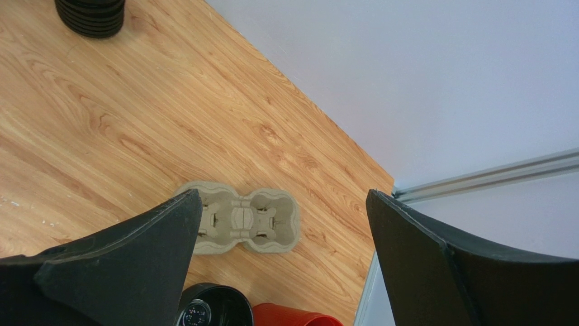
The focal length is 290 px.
**How far back from the lens is the surface at <518, 130>?**
about 53.4 centimeters

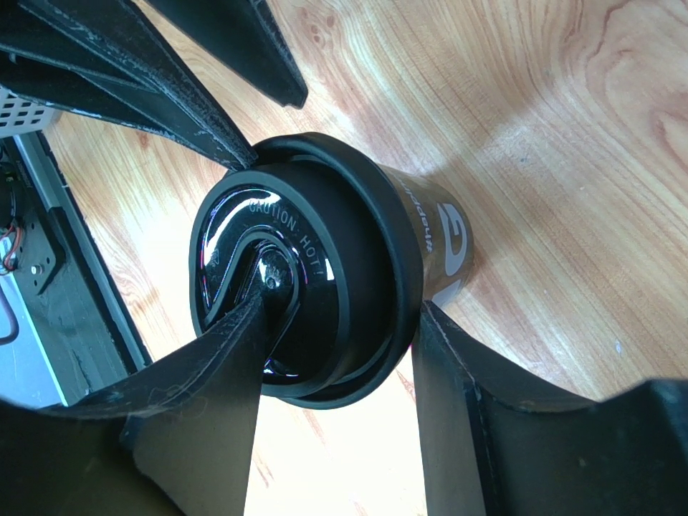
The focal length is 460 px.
**How far back from the lens is the surface at <678, 362>?**
about 17.4 centimeters

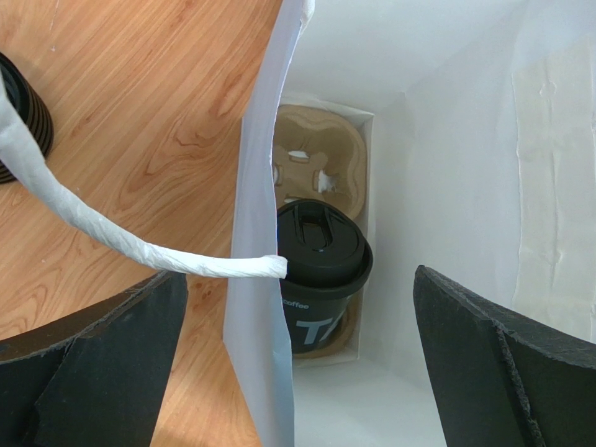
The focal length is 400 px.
**How far back from the lens is the surface at <269, 29>?**
about 39.7 centimeters

